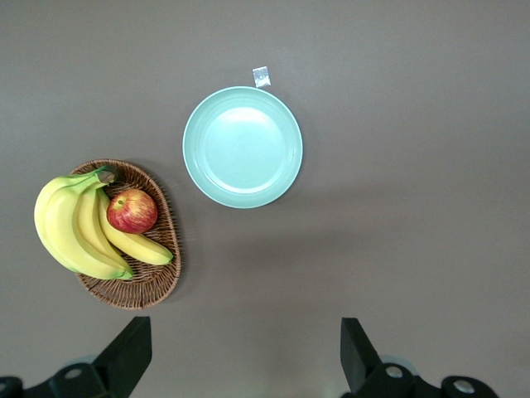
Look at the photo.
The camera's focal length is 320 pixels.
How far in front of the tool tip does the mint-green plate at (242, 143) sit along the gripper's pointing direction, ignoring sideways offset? 391 millimeters
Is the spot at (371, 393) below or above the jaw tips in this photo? below
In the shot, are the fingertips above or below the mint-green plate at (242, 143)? below
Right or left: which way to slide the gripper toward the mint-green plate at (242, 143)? left
